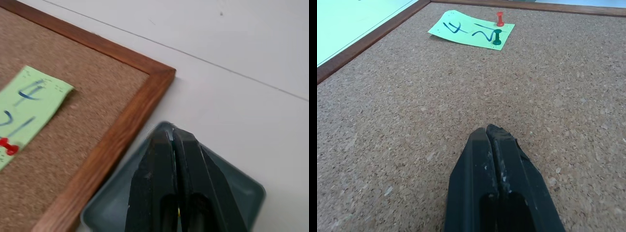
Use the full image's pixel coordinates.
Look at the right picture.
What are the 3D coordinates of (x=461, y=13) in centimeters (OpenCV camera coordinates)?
(-1.1, -12.3, 22.0)

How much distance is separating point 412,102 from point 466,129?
45 mm

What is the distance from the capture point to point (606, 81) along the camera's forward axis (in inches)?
5.00

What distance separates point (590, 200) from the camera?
0.265 ft

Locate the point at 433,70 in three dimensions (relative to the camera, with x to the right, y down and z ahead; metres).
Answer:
(-0.029, -0.038, 0.149)

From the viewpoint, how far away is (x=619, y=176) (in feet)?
0.283

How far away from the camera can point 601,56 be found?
0.146 m

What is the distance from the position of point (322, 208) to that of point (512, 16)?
0.224 meters

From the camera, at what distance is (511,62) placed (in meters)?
0.148

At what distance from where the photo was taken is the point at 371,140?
0.110 meters

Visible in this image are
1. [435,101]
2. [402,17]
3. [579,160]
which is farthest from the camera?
[402,17]

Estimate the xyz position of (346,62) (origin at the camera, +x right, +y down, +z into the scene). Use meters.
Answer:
(-0.112, -0.050, 0.167)

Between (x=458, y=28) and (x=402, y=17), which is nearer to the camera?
(x=458, y=28)

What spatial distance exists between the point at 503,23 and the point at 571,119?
12.9 cm

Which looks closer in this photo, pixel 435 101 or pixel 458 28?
pixel 435 101

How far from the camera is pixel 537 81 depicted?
0.132 meters

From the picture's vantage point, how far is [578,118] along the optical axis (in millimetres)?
109

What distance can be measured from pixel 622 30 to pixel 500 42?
111 mm

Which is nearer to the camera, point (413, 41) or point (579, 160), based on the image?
point (579, 160)

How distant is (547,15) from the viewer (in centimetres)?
19.9

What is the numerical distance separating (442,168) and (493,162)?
0.037 metres

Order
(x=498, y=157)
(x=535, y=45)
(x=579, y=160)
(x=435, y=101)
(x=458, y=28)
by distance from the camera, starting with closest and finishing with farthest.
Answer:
(x=498, y=157) → (x=579, y=160) → (x=435, y=101) → (x=535, y=45) → (x=458, y=28)
